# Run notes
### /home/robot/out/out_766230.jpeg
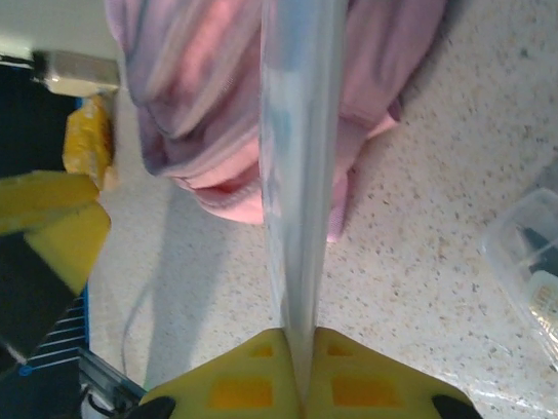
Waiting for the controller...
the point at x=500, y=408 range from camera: 0.193 m
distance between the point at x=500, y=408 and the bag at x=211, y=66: 0.239 m
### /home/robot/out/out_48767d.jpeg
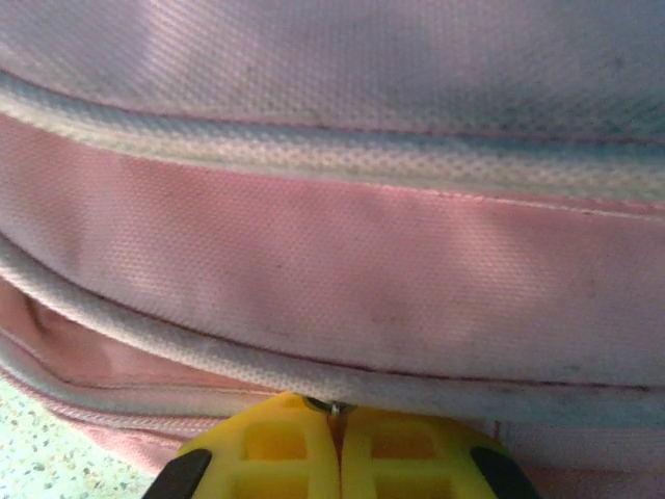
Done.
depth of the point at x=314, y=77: 0.061 m
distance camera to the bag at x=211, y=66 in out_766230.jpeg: 0.237 m
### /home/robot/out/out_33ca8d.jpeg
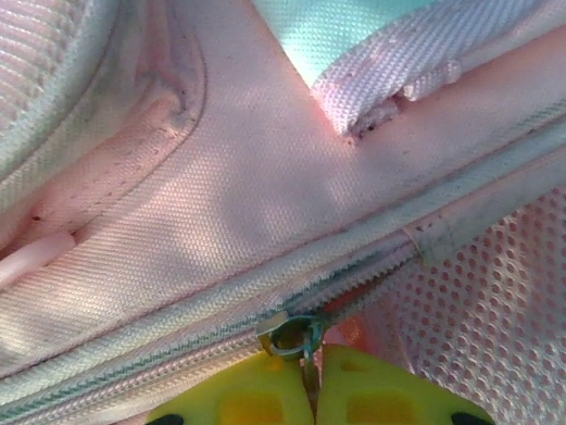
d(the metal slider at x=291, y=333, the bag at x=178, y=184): 0.037 m
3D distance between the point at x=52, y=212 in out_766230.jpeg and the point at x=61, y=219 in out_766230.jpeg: 0.011 m
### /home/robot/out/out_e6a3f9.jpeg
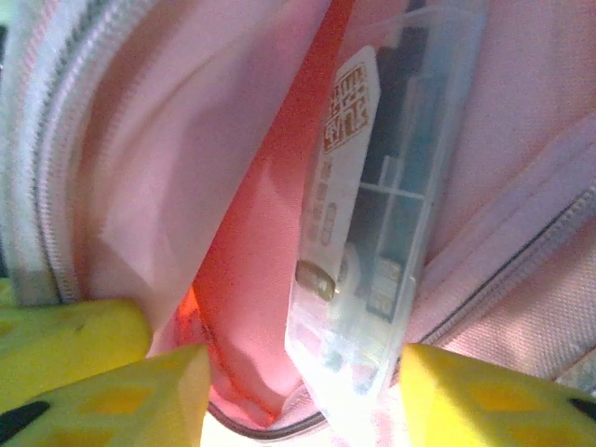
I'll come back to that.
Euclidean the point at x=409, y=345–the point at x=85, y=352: 0.074 m
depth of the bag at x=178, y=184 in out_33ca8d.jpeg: 0.088 m
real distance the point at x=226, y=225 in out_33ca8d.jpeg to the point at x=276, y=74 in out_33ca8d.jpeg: 0.034 m
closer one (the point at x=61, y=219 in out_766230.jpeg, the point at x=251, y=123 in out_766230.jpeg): The point at x=61, y=219 in out_766230.jpeg
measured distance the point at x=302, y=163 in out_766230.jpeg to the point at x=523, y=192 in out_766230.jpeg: 0.150 m
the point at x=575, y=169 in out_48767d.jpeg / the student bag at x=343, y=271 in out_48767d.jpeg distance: 0.038 m
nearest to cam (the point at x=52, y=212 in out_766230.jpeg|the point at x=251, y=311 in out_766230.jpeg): The point at x=52, y=212 in out_766230.jpeg
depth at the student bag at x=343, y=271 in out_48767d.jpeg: 0.071 m
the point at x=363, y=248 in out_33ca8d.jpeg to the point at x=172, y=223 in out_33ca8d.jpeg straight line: 0.038 m
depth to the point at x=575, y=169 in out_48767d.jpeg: 0.056 m
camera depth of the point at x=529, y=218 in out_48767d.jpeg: 0.071 m
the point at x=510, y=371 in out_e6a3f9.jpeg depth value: 0.073 m
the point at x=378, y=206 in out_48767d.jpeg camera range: 0.073 m
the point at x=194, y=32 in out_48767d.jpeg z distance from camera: 0.063 m
